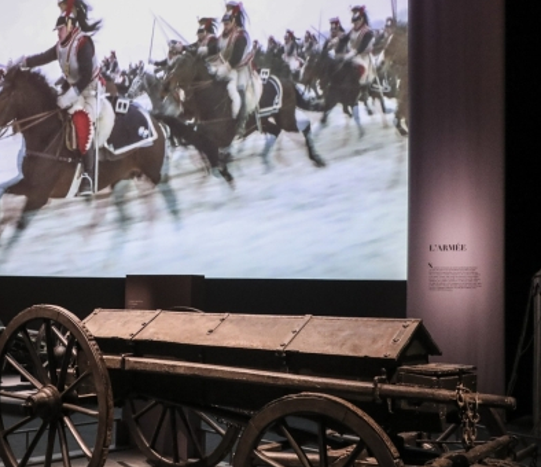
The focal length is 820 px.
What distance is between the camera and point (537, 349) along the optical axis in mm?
7355

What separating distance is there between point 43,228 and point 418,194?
16.1ft

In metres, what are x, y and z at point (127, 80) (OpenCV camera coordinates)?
(-1.73, -1.85, 9.93)

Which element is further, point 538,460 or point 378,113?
point 378,113

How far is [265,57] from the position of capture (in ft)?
29.4

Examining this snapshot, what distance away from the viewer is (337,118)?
851 centimetres

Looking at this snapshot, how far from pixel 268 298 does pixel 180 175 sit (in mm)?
1775

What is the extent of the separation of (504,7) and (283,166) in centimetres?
260

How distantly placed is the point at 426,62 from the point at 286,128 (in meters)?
1.57

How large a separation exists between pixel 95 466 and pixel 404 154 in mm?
5091

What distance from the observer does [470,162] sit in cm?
784

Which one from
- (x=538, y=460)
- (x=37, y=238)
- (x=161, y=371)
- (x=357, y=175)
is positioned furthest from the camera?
(x=37, y=238)

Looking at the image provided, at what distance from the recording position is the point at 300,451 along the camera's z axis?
3340 mm

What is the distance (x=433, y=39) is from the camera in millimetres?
8126

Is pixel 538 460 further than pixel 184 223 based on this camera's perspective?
No

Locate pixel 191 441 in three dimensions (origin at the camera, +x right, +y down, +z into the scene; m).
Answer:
(-0.52, 1.38, 5.39)

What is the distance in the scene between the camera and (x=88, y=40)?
10.3 m

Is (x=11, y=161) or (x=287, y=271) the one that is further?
(x=11, y=161)

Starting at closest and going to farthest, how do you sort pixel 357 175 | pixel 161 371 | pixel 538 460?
pixel 161 371
pixel 538 460
pixel 357 175

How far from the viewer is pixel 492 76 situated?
787 cm

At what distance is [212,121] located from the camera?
30.3 ft

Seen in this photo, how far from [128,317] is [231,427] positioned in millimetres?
1059

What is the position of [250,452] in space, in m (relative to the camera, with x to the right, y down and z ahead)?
(-0.08, 0.90, 3.36)
